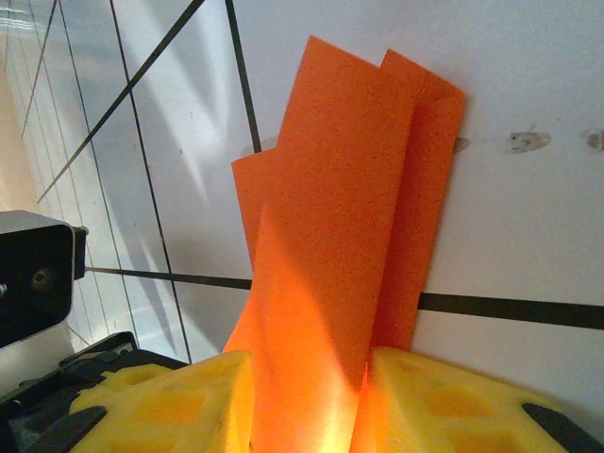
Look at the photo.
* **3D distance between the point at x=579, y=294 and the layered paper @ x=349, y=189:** 4.3 centimeters
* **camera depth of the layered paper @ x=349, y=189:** 7.5 centimeters
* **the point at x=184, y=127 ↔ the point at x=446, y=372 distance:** 13.0 centimeters
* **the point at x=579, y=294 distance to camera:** 5.9 centimeters
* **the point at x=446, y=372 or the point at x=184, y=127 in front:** The point at x=446, y=372
